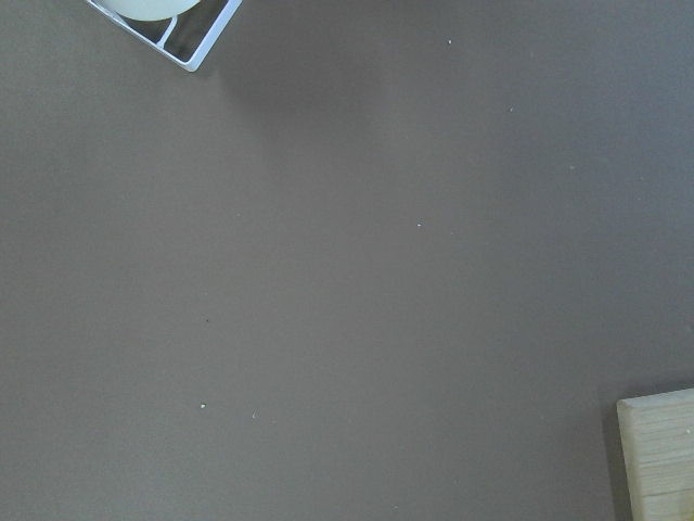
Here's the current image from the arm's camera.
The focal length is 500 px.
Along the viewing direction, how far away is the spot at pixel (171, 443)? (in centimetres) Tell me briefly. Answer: The camera is 37.0 cm from the spot at pixel (171, 443).
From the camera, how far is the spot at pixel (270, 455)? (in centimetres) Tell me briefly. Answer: 36.9 cm from the camera.
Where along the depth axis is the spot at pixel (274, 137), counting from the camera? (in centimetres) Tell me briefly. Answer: I'd say 36.9 cm.
